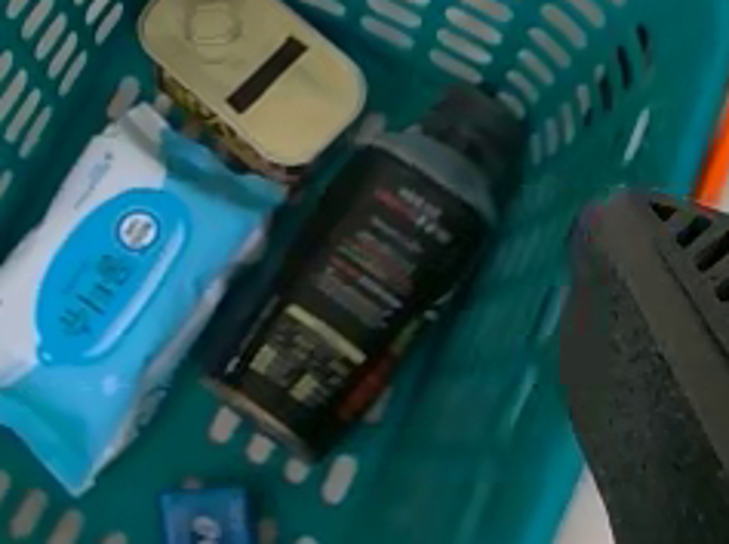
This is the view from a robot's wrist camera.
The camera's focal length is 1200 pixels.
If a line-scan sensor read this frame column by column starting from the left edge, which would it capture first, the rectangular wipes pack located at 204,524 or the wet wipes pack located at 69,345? the wet wipes pack
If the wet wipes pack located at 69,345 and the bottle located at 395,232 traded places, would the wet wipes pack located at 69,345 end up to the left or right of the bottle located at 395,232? right
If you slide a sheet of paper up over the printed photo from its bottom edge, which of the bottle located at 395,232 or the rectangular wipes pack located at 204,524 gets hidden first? the rectangular wipes pack
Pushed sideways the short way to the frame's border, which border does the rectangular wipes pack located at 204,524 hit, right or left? left
